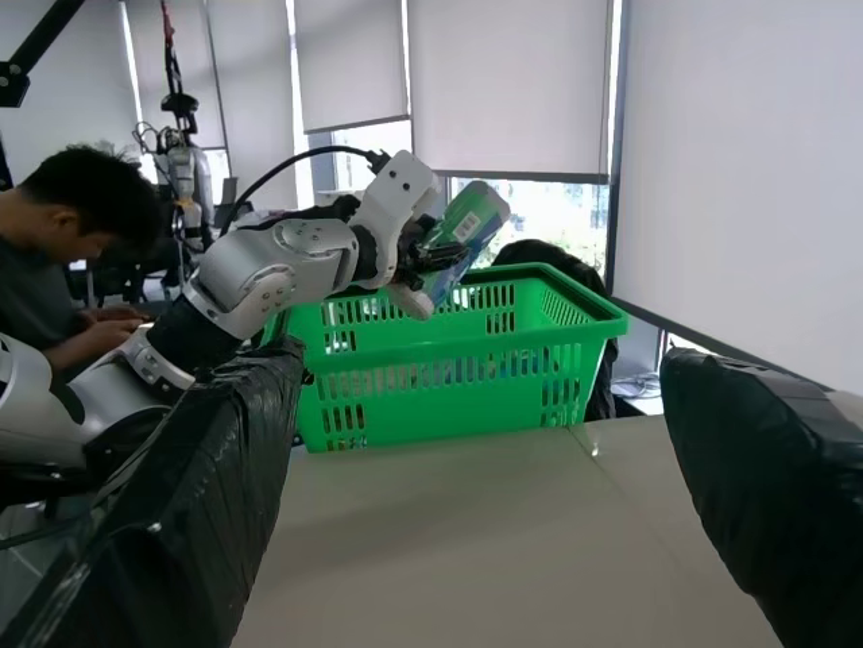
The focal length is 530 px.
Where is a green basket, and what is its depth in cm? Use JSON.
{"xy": [504, 358], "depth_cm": 56.8}
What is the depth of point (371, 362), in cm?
52.7
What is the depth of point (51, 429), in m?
0.29
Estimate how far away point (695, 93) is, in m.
0.86
